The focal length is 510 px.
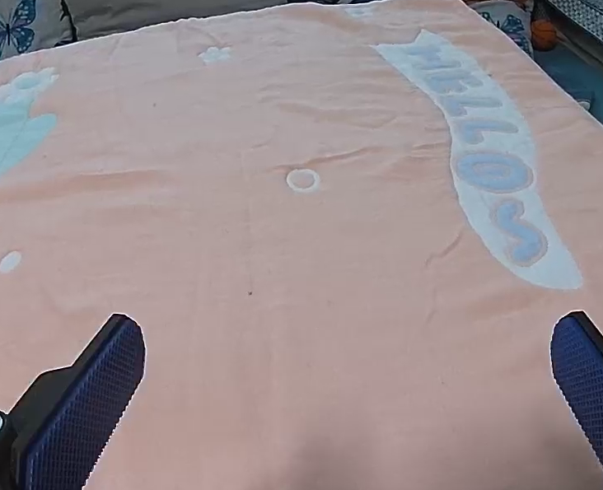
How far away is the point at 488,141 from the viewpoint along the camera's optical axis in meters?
0.392

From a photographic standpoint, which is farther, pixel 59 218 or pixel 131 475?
pixel 59 218

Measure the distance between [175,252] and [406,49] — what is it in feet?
1.200

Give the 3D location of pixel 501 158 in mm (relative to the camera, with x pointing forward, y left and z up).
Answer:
(374, -157, 66)

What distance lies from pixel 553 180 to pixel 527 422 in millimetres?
203

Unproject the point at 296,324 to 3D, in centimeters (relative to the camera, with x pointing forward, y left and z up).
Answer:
(28.0, 0.3, -4.4)

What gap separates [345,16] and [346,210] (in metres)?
0.390

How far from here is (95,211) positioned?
1.206 feet

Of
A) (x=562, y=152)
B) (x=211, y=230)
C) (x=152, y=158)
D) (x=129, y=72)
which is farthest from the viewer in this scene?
(x=129, y=72)

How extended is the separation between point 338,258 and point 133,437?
161mm

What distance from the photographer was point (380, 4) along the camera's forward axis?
647 mm

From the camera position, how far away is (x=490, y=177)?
359mm

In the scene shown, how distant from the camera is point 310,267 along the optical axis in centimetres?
31.0

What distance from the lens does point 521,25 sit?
115.2cm

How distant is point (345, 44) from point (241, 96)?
0.514 feet

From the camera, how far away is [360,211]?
0.343 metres

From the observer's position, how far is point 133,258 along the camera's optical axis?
1.075 feet

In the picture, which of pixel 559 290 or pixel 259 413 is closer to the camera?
pixel 259 413

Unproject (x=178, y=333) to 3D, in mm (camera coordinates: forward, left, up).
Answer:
(280, 70, -51)

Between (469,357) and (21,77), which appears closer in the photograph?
(469,357)

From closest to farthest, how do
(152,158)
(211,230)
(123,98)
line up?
1. (211,230)
2. (152,158)
3. (123,98)

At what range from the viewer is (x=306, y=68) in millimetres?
511

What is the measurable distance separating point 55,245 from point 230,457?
21.1cm
